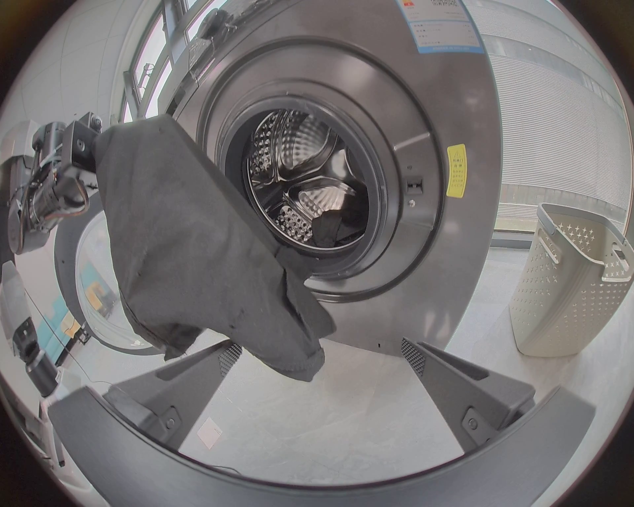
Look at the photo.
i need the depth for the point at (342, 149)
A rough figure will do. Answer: 43 centimeters
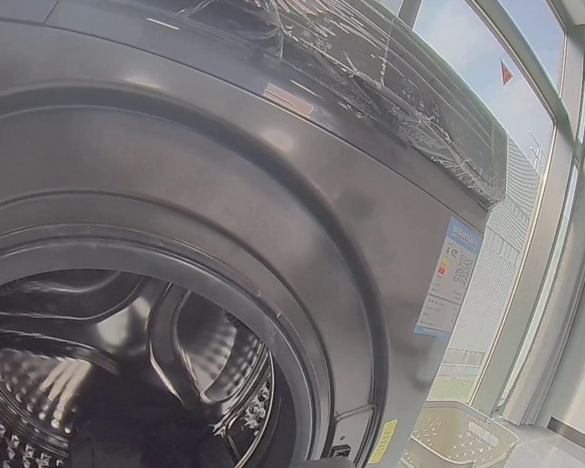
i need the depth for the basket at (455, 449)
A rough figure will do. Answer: 69 centimeters
